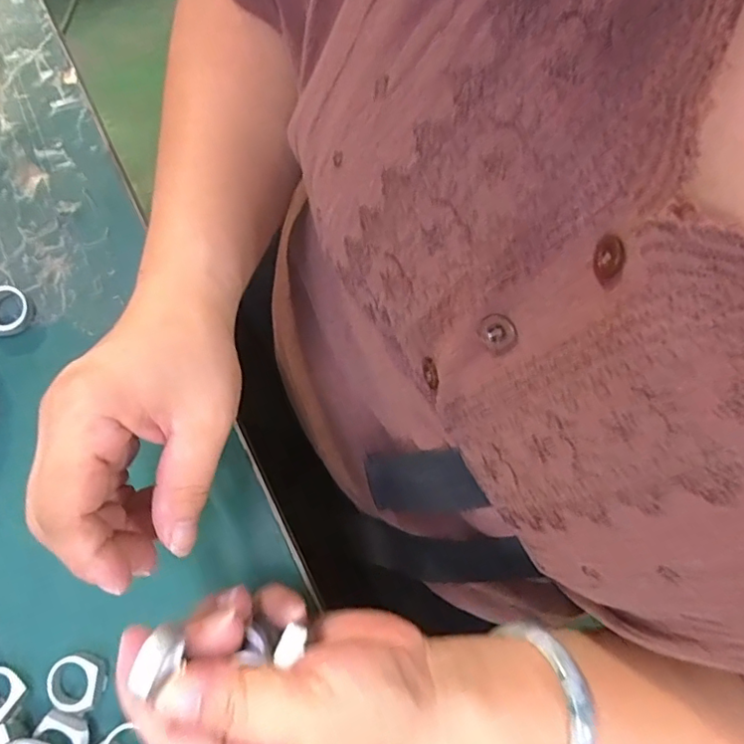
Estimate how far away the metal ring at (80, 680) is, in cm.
27.0
